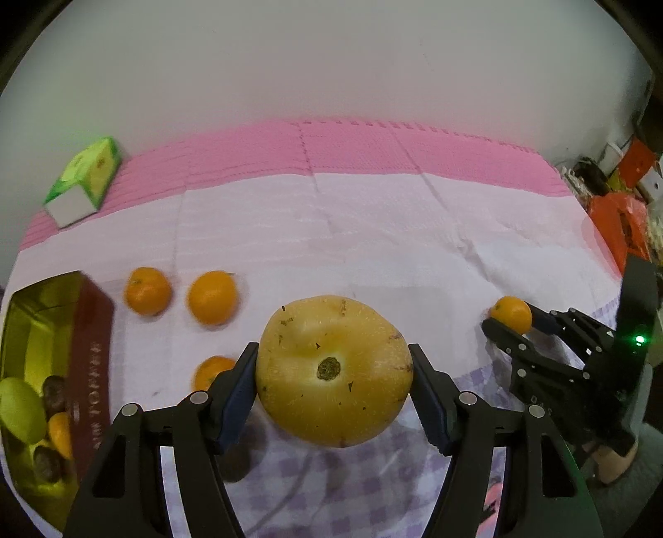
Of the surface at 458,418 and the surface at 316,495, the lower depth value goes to the surface at 458,418.
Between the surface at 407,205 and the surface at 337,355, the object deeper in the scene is the surface at 407,205.
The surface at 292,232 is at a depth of 23 cm.
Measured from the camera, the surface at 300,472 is 13 cm away.
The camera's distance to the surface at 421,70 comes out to 29 cm.
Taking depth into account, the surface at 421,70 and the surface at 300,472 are 52 cm apart.
